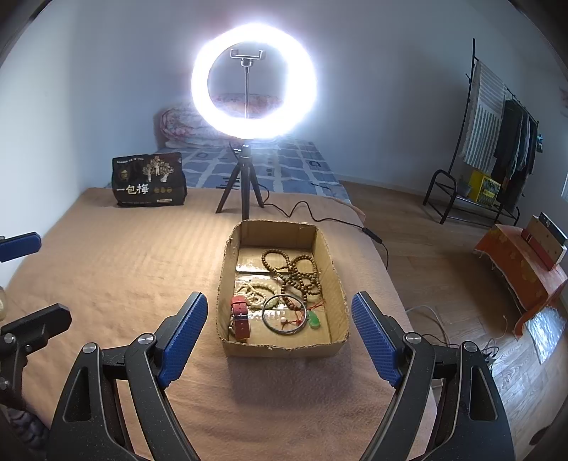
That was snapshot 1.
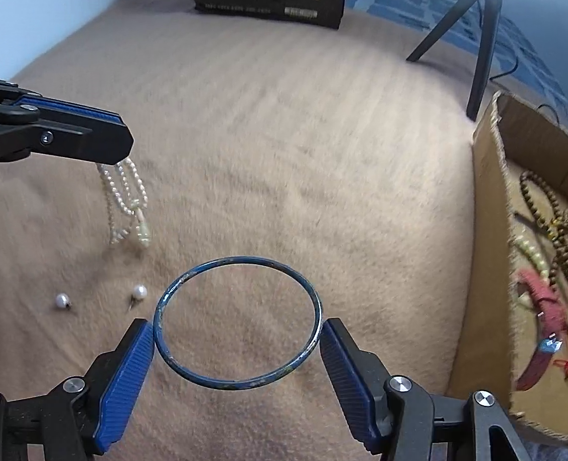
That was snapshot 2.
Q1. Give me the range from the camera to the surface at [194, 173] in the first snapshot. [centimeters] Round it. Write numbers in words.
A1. eighty-one centimetres

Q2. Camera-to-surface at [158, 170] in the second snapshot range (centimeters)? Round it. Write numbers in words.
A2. twenty-one centimetres

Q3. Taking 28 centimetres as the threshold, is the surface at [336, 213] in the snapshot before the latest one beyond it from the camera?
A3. yes

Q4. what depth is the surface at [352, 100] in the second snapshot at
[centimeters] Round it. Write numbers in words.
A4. twenty-seven centimetres

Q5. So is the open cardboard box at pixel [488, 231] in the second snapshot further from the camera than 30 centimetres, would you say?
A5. no

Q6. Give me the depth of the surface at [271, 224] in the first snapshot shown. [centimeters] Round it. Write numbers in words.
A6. forty-four centimetres

